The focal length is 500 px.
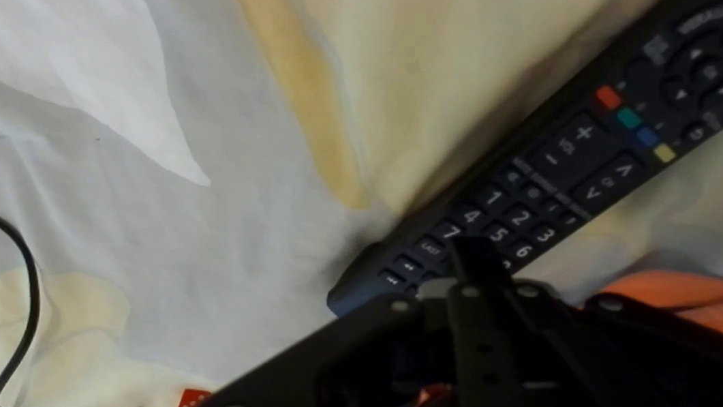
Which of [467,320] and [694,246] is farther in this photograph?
[694,246]

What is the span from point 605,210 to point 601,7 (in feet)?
0.23

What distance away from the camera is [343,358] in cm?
10.0

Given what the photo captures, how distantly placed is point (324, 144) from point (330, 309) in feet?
0.25

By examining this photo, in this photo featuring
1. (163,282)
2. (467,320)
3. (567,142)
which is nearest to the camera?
(467,320)

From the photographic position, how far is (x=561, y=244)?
0.20 meters

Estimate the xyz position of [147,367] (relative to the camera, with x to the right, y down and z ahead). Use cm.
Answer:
(-12.1, 9.2, 28.3)

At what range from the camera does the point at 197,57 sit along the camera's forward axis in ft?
0.65

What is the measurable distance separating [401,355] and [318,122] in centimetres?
10.6

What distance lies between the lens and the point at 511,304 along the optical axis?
12.2 cm

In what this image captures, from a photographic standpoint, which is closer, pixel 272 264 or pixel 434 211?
pixel 434 211

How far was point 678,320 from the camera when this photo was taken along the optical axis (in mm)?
111

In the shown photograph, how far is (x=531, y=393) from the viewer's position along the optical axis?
9.2cm

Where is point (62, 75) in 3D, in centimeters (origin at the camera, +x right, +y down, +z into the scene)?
(-12.3, -5.3, 21.2)

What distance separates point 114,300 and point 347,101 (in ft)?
0.57

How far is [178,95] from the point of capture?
0.675 feet

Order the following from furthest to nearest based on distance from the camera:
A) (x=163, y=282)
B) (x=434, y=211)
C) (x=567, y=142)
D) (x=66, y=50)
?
1. (x=163, y=282)
2. (x=66, y=50)
3. (x=434, y=211)
4. (x=567, y=142)

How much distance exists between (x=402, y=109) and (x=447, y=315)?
0.289 ft

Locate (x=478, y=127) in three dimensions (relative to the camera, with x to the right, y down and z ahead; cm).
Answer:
(4.2, -2.7, 18.1)

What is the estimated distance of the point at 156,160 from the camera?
22.3cm

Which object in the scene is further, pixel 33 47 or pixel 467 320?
pixel 33 47

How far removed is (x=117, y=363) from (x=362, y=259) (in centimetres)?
17.2

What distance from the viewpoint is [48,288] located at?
27.5 cm
